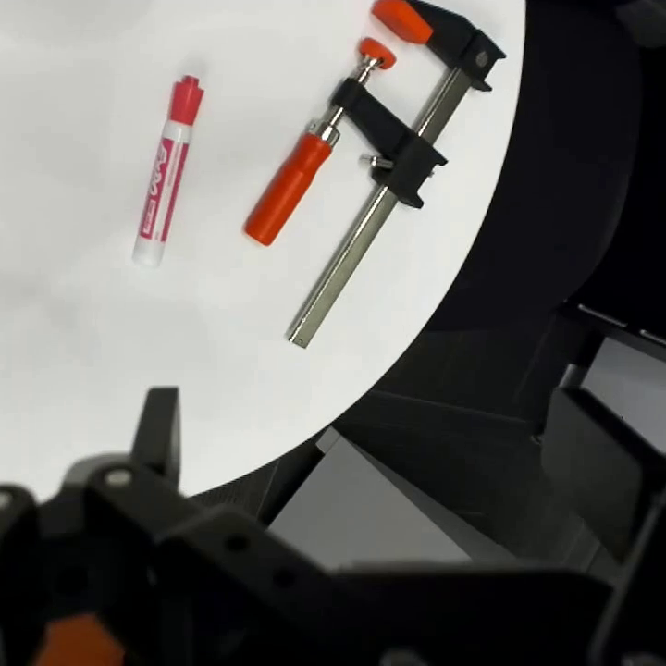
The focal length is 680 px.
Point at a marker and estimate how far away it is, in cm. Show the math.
Pixel: (189, 93)
Edge pixels: (144, 264), (191, 76)
Apparent size = sqrt((191 - 144)^2 + (264 - 76)^2) = 194 px
True size ≈ 12.4 cm
Depth = focal length * true size / apparent size = 680 * 12.4 / 194 = 43.5 cm
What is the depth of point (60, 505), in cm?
11.6
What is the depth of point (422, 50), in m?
0.481
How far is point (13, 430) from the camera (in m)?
0.469
